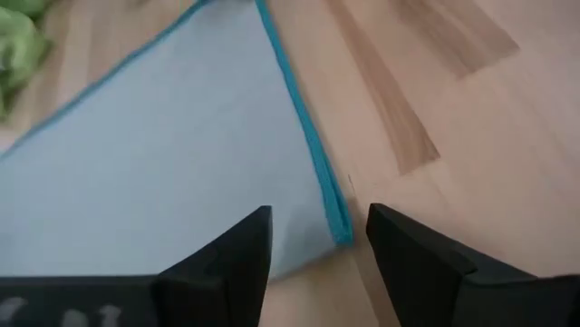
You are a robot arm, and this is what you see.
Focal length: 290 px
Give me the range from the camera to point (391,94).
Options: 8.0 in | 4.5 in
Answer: 4.5 in
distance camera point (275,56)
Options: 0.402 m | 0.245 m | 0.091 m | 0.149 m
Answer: 0.149 m
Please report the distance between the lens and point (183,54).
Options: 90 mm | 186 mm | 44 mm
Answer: 186 mm
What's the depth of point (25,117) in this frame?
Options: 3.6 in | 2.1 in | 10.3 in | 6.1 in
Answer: 10.3 in
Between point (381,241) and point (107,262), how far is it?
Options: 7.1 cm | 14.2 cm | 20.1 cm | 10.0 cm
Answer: 14.2 cm
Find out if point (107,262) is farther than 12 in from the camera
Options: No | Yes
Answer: No
